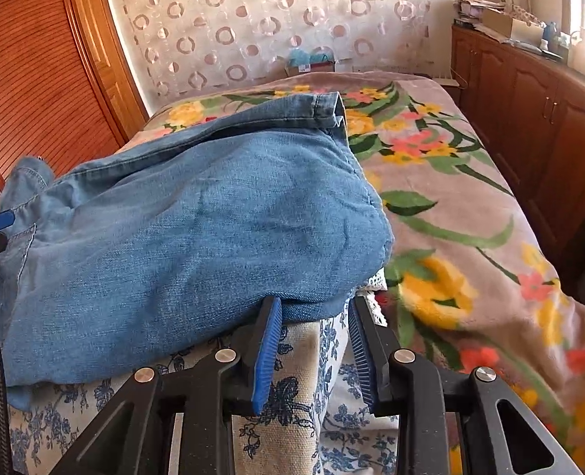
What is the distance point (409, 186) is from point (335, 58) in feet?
4.747

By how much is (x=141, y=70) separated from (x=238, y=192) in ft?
7.596

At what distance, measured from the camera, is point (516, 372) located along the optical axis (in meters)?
0.255

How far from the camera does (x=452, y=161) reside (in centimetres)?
59.4

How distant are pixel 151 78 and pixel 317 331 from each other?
2.354m

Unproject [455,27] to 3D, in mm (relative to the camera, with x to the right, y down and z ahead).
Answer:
(974, -1329, 1139)

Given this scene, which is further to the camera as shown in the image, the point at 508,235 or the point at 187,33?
the point at 187,33

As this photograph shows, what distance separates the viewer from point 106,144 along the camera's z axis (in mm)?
1072

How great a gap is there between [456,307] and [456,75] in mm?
1751

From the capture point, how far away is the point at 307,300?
128 mm

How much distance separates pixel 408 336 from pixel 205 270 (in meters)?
0.321

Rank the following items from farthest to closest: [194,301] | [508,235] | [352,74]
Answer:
[352,74] → [508,235] → [194,301]

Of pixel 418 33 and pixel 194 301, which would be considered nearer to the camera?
pixel 194 301

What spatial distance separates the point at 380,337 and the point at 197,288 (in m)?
0.085

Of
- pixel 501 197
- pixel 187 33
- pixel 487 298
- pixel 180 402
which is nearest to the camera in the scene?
pixel 180 402

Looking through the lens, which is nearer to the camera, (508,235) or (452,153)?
(508,235)

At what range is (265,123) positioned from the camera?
0.223m

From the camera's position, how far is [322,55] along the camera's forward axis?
1495 mm

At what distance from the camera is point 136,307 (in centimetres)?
11.9

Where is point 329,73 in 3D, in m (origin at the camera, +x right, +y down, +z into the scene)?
(0.151, -0.743, 1.095)

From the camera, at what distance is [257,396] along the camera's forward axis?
0.069 metres

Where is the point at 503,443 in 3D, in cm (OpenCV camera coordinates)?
(4.8, 4.9, 3.7)

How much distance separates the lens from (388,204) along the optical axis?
0.531 metres
